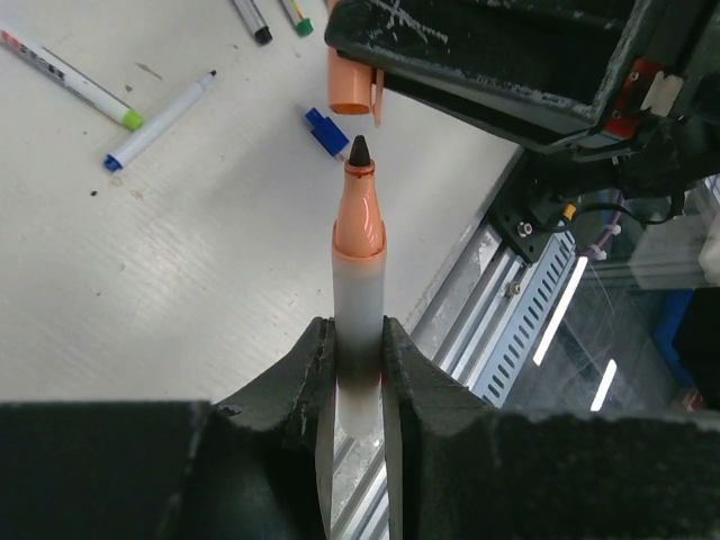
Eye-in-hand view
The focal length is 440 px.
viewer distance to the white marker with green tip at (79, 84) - 225 mm
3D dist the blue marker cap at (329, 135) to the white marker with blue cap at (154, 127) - 108 mm
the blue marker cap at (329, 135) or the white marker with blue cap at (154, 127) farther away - the blue marker cap
